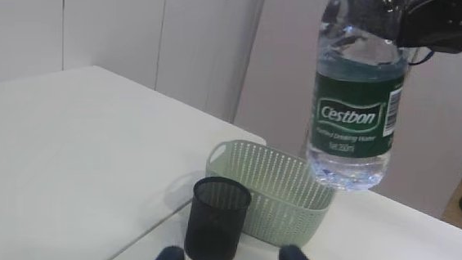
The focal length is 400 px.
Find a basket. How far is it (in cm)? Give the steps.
Position in the image: (274, 218)
Edge pixels: (206, 167), (322, 217)
Size in pixels = √((322 − 206)² + (217 − 167)²) = 126 px
Physical size ≈ 19.3 cm
Depth = focal length × physical size / size in pixels = 400 × 19.3 / 126 = 61.3 cm
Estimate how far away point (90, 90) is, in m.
1.029
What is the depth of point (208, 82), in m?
1.798
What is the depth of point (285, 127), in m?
2.029
